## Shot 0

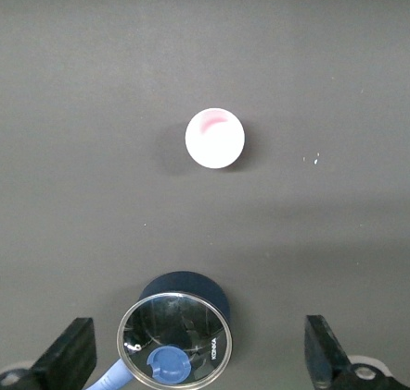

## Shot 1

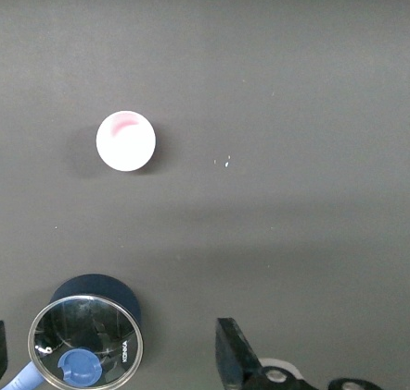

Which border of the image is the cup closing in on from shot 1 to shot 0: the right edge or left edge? right edge
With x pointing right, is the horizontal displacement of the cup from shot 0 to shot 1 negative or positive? negative
